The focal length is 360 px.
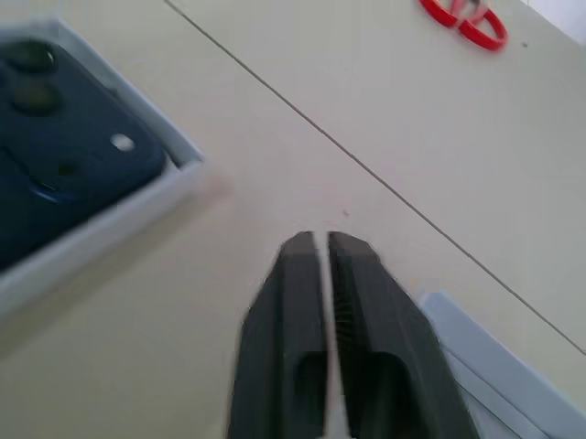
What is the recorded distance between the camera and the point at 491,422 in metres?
0.16

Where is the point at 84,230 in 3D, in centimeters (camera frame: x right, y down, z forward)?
(-7.0, 0.4, 12.3)

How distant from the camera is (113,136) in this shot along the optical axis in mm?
136

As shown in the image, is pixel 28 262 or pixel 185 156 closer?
pixel 28 262

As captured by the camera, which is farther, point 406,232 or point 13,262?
point 406,232

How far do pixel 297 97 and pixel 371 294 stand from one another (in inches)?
7.26

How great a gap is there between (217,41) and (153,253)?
0.508 ft

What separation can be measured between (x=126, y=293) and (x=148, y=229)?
0.093 feet

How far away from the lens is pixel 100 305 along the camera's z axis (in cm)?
13.0

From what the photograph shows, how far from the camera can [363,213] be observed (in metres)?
0.20

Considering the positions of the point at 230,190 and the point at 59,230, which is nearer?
the point at 59,230

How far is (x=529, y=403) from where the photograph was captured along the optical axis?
159 millimetres

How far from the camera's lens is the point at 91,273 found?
134mm

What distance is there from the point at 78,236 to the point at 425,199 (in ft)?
0.60

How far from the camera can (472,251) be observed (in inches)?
8.18

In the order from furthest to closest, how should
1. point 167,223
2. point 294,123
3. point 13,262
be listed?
point 294,123, point 167,223, point 13,262

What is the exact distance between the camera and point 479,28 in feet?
1.22

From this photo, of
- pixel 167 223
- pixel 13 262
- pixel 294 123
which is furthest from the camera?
pixel 294 123

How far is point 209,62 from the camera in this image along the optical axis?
0.720 ft

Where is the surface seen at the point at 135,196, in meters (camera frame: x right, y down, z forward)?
(-0.058, -0.009, 0.136)

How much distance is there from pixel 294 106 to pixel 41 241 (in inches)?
6.18

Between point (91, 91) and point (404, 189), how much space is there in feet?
0.55

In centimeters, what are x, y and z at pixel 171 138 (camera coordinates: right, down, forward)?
(-5.2, -3.6, 16.1)
